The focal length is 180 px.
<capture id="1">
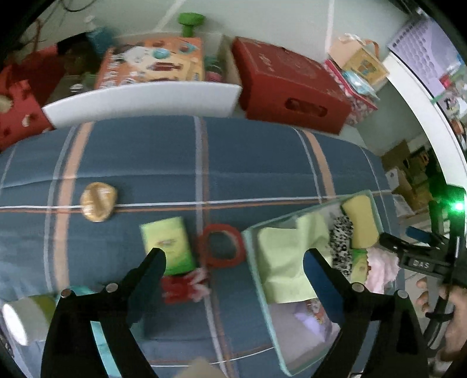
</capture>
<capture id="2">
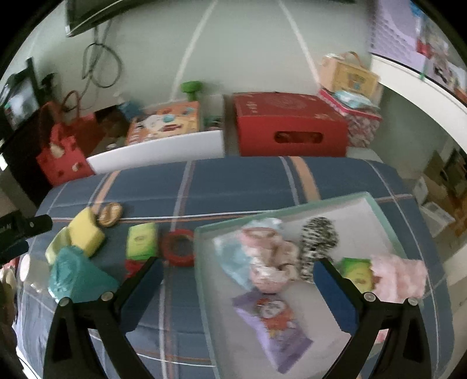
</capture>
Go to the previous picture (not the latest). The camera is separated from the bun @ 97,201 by 17.7 centimeters.
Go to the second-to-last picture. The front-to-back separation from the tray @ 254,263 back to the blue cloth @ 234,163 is 7.9 centimeters.
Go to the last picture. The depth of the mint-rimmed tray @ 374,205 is 24.5 centimeters.
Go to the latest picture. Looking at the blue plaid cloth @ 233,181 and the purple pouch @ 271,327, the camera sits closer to the purple pouch.
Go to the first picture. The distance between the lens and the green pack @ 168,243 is 18.2 centimeters.
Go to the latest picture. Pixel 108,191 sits 33.2 centimeters from the camera.
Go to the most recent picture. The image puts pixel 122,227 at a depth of 27.1 centimeters.
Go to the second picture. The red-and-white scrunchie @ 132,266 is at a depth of 19.8 centimeters.
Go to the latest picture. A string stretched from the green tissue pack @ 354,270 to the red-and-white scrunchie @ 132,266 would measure 28.9 centimeters.
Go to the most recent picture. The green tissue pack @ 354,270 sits 18.4 centimeters from the camera.
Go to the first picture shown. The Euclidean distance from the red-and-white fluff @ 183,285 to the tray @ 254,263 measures 8.2 centimeters.
